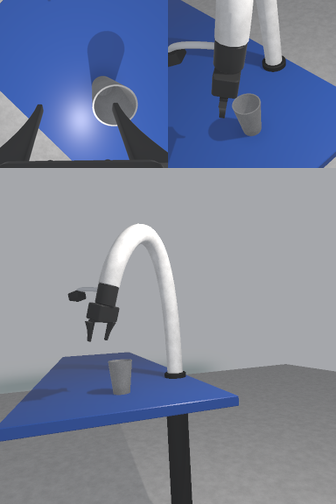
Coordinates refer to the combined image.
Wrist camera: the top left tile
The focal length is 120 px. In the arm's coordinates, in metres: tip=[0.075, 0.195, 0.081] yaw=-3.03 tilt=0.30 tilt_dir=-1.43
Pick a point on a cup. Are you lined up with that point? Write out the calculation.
Cup: at (111, 97)
Where the gripper would land: (77, 73)
Error right in the picture ≈ 0.081 m
Error up in the picture ≈ -0.056 m
Picture right, in the arm's axes = (cos(yaw), sin(yaw)) = (cos(-3.03), sin(-3.03)) = (-0.994, -0.111)
Picture up, in the arm's axes = (-sin(yaw), cos(yaw)) = (0.111, -0.994)
Move = error right × picture right + error up × picture up = 0.081 × (-0.994, -0.111) + (-0.056) × (0.111, -0.994) = (-0.087, 0.047) m
New position = tip + move = (0.075, 0.195) + (-0.087, 0.047) = (-0.012, 0.242) m
Length of the move = √((-0.087)² + 0.047²) = 0.099 m
Lined up (within 0.02 m)? 0.099 ≥ 0.02, so no
